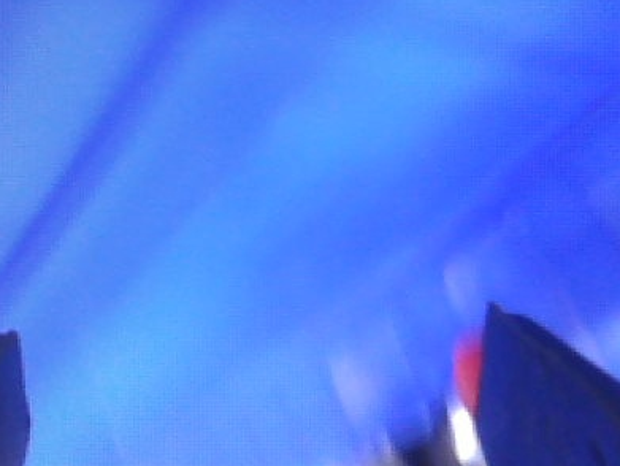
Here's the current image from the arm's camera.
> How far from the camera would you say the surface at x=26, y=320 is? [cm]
approx. 18.7 centimetres
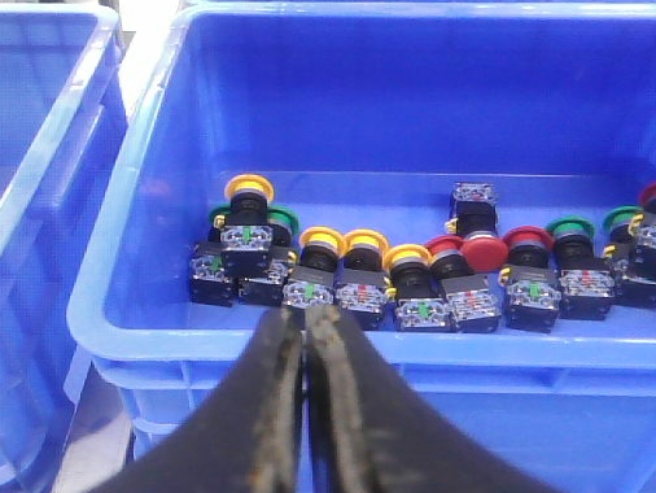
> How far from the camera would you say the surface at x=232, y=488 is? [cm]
approx. 6.2 centimetres
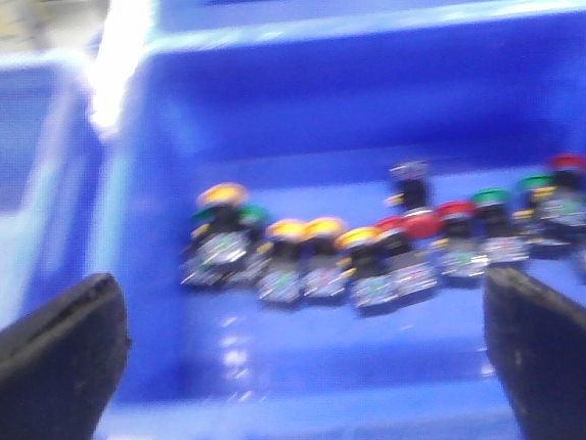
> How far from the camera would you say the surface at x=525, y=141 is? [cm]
approx. 54.7 centimetres
